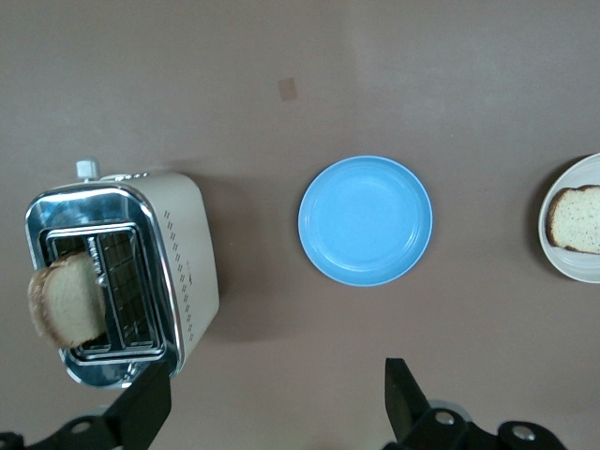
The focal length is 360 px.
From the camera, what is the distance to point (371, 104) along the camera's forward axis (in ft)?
1.73

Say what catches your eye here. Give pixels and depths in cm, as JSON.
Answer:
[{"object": "toaster", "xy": [122, 274], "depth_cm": 43.7}]

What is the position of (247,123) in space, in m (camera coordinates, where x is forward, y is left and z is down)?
(0.540, 0.083, -0.157)

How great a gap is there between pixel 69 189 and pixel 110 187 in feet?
0.15

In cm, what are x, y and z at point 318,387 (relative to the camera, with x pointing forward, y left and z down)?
(63.2, -2.7, 27.7)

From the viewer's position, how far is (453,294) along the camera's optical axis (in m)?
0.58

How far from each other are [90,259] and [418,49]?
50.8cm

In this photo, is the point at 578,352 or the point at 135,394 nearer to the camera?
the point at 135,394

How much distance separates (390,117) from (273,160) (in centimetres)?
18.4

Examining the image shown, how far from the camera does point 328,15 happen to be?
50.4 centimetres

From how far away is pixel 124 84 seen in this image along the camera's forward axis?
0.54m

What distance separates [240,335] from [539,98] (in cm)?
58.5

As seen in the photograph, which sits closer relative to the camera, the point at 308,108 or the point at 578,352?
the point at 308,108

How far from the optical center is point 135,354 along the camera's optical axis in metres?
0.43

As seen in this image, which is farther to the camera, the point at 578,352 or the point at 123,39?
the point at 578,352

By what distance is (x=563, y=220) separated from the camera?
0.53 meters

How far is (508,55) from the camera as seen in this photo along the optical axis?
19.88 inches

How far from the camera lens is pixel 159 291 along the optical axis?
409 millimetres
